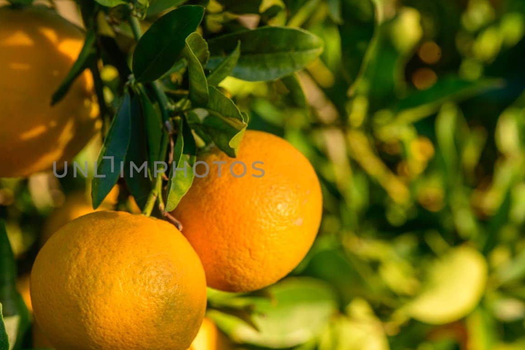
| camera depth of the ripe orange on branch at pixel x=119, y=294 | 15 inches |
